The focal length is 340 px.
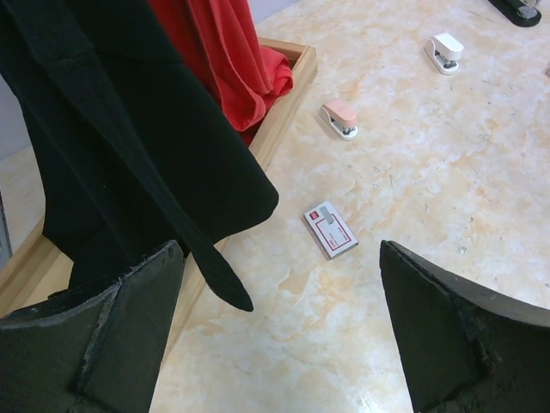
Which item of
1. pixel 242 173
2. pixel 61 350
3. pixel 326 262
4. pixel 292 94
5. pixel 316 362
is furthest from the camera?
pixel 292 94

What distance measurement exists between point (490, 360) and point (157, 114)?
7.37 inches

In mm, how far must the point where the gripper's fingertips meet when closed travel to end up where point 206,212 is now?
145

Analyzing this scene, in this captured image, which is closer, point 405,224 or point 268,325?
point 268,325

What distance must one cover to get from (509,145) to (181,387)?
0.509m

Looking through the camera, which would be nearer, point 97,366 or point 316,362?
point 97,366

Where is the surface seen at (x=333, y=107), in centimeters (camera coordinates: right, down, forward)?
(7.5, -13.9, 47.1)

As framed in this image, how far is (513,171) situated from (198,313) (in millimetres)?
435

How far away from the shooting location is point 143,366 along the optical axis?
0.107 m

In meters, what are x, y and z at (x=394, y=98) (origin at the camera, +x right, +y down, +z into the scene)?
(0.175, -0.165, 0.507)

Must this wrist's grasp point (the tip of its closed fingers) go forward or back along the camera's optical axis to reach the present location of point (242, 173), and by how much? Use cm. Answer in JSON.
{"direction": "forward", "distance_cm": 12.1}

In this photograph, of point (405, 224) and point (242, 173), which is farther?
point (405, 224)

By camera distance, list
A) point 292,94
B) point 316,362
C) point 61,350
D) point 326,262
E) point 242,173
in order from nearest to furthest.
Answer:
1. point 61,350
2. point 242,173
3. point 316,362
4. point 326,262
5. point 292,94

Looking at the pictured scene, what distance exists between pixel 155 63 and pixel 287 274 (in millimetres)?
298

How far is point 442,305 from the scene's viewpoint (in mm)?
90

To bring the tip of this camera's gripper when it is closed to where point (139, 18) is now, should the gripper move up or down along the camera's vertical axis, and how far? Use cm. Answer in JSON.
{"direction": "up", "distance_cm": 10.4}

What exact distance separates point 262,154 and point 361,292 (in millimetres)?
214

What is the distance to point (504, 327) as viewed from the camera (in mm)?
65

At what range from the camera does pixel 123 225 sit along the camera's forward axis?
0.241 m

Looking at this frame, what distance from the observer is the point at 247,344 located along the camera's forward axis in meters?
0.383

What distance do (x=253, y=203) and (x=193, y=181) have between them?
0.073 meters

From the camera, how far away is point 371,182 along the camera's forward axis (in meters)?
0.450

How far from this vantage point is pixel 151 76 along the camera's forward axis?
172 millimetres

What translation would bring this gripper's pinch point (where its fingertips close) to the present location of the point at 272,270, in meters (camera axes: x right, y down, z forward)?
(-0.009, 0.059, 0.268)

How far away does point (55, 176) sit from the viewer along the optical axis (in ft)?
1.246

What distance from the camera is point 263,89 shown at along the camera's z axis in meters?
0.383

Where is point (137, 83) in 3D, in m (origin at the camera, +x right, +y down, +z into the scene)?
(-0.074, -0.064, 0.172)
